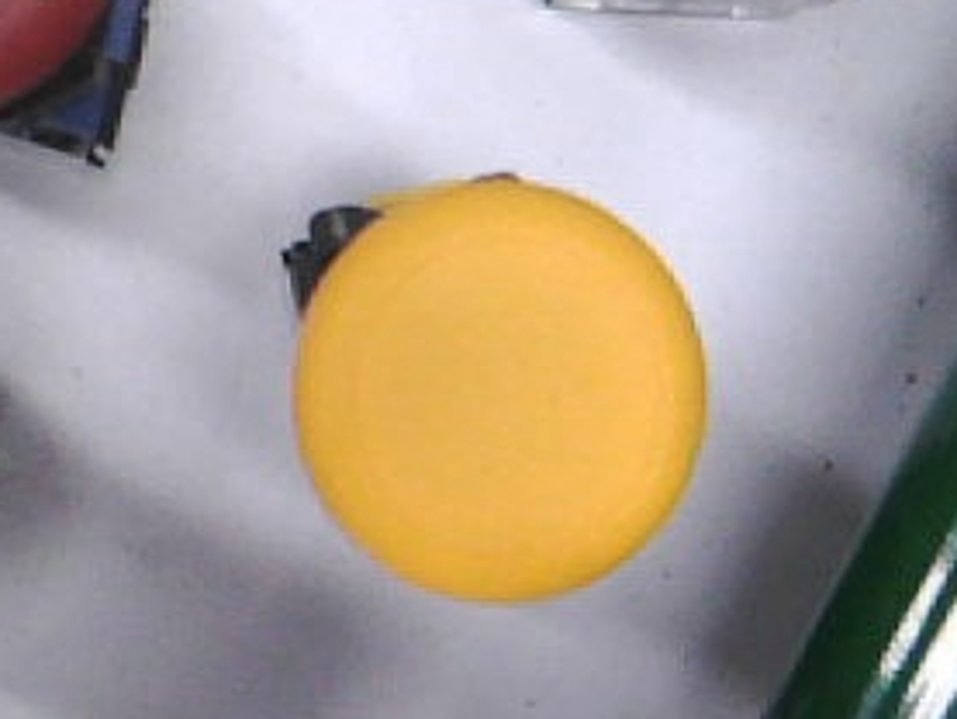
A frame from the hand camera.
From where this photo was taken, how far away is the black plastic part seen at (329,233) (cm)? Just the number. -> 19
